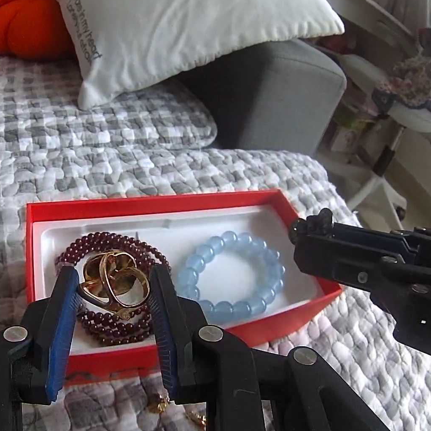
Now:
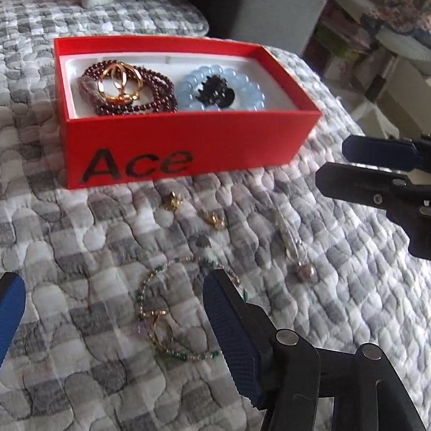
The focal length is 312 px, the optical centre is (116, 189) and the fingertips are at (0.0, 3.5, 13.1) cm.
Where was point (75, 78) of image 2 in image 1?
[52, 256]
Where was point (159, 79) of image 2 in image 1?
[154, 258]
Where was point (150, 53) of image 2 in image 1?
[146, 217]
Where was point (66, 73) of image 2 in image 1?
[41, 250]
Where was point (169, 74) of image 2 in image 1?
[167, 244]
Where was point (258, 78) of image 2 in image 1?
[274, 234]
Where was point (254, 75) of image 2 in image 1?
[269, 230]
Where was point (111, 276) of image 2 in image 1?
out of view
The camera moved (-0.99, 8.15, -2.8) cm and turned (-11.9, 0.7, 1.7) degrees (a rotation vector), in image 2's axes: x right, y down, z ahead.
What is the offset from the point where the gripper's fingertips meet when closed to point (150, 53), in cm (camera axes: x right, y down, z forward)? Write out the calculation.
Match in image 1: (146, 217)
Lens distortion: too large to triangulate
Depth by eye ≈ 22.5 cm
Right of the camera ≈ 2.6 cm
Down from the camera ≈ -10.6 cm
From the fingertips = (right, down, depth) − fingertips = (2.6, -10.6, 22.5) − (0.0, 3.5, 13.1) = (2.6, -14.1, 9.4) cm
Between the fingers? no
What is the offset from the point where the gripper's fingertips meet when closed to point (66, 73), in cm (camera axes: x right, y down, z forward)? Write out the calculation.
Match in image 1: (41, 250)
Lens distortion: too large to triangulate
Depth by eye ≈ 20.1 cm
Right of the camera ≈ -3.4 cm
Down from the camera ≈ -8.0 cm
From the fingertips = (right, down, depth) − fingertips = (-3.4, -8.0, 20.1) − (0.0, 3.5, 13.1) = (-3.4, -11.5, 7.0) cm
Between the fingers? no
